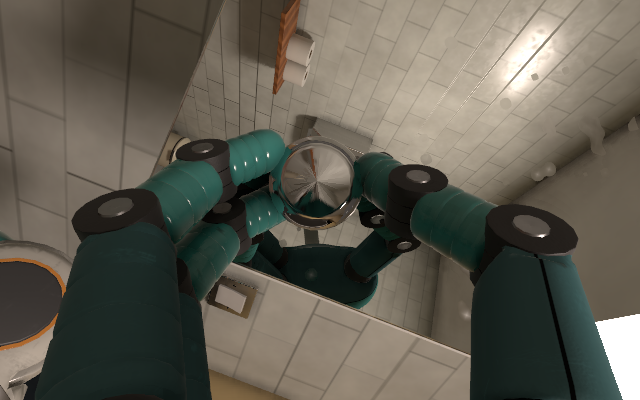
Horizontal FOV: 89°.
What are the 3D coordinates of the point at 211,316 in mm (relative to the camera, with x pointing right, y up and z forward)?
(-224, -240, 676)

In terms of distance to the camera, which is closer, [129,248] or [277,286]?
[129,248]

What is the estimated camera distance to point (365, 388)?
0.699m

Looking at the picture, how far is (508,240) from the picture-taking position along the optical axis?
0.251ft

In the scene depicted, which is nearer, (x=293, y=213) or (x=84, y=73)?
(x=293, y=213)

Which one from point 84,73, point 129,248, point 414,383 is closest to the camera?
point 129,248

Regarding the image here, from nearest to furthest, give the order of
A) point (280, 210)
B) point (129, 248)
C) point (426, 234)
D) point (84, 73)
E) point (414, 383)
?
1. point (129, 248)
2. point (426, 234)
3. point (280, 210)
4. point (84, 73)
5. point (414, 383)

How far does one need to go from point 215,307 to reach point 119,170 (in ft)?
1.036

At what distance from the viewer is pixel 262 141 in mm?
110

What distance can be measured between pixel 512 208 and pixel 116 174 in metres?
0.622

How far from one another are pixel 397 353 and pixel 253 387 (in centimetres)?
34.8

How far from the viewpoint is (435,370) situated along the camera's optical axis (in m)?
0.645

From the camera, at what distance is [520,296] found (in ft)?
0.207

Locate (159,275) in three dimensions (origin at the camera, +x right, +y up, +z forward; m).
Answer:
(-0.030, -0.014, 0.061)

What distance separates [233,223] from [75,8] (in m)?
0.536

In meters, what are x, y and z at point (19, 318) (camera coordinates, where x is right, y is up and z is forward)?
(-0.213, -0.084, 0.233)

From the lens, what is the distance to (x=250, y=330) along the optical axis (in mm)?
676

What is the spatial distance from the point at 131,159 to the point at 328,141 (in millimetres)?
533

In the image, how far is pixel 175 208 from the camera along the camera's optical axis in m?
0.081

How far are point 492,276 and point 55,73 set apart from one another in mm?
648

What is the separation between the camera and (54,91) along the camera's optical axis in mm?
512

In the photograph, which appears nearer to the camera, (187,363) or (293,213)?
(187,363)

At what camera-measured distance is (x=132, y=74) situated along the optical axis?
481mm
